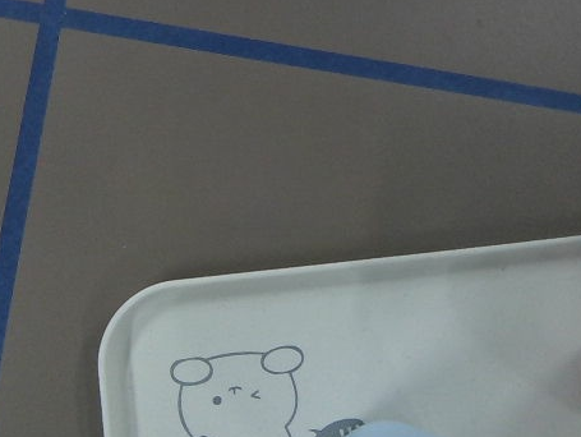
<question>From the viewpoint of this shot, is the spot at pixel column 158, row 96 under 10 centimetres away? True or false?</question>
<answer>False.</answer>
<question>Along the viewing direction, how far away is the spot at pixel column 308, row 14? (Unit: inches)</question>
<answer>11.1 inches.</answer>
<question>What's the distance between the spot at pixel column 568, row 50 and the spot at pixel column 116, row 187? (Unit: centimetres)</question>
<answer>23.1 centimetres.</answer>
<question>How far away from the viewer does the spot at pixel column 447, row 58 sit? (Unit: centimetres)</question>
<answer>29.2 centimetres.</answer>
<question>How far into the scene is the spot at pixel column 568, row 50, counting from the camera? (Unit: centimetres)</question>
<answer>30.2 centimetres.</answer>
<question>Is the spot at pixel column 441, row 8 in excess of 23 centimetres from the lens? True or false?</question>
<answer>True.</answer>
